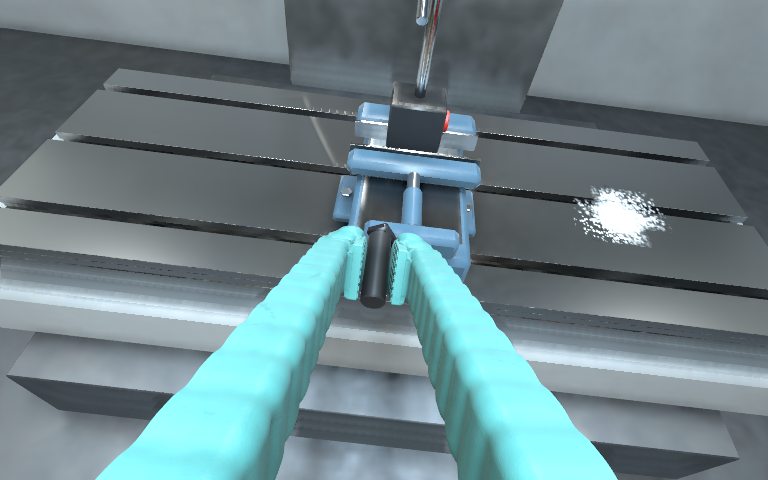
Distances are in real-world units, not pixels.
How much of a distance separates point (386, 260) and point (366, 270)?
17mm

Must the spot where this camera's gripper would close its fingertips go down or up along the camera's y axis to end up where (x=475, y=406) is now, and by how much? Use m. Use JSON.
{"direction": "down", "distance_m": 0.026}

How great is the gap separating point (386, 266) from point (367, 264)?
0.046 feet

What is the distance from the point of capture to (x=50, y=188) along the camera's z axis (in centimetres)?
51.3

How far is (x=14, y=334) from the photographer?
2.379ft

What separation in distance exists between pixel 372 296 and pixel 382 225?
0.064 m

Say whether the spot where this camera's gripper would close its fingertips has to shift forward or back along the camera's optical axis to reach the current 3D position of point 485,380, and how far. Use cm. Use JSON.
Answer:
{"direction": "back", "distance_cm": 18.7}

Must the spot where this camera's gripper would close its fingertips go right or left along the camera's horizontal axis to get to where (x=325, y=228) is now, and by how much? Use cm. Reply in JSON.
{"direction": "left", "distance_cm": 6.8}

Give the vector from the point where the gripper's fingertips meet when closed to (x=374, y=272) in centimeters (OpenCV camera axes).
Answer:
(-0.2, 0.6, -1.1)

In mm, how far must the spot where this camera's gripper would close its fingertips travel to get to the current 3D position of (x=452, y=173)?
193

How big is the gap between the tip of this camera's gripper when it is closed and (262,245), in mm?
231

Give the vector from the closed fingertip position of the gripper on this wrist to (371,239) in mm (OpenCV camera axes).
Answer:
(-5, -18, 12)

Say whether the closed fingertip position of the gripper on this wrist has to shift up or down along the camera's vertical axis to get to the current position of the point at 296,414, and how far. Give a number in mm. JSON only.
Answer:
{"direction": "down", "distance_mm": 37}

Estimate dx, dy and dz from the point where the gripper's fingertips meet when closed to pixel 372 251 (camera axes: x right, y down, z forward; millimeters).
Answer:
(-4, -9, 3)

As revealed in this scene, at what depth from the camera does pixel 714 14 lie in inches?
46.45

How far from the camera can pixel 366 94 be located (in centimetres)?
106.8

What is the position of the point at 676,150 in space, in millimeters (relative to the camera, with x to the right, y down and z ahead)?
(492, -150, 695)

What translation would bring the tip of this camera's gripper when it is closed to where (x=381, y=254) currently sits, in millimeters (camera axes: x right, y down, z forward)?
(3, -7, 1)

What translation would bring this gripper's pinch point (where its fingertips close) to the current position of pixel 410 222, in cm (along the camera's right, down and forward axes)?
(3.0, -3.4, 9.4)

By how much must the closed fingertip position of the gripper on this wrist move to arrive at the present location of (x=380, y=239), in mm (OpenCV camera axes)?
(2, -18, 9)
